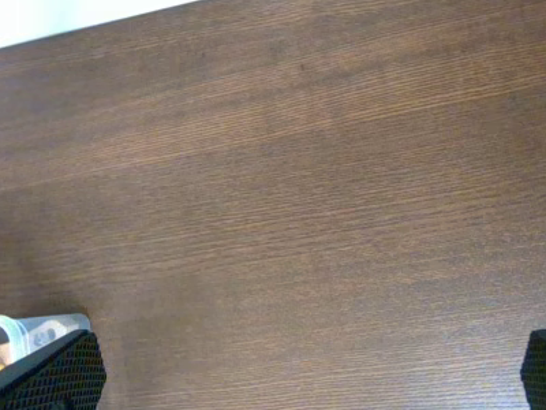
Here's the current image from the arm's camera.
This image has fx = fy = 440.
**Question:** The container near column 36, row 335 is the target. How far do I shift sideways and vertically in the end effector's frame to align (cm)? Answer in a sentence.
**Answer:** The in-plane displacement from the gripper axis to the container near column 36, row 335 amounts to 21.0 cm to the left and 17.1 cm down.

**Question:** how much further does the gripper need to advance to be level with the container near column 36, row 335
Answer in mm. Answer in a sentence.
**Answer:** Depth-wise, along the approach, the container near column 36, row 335 lies in front of the fingers by 187 mm.

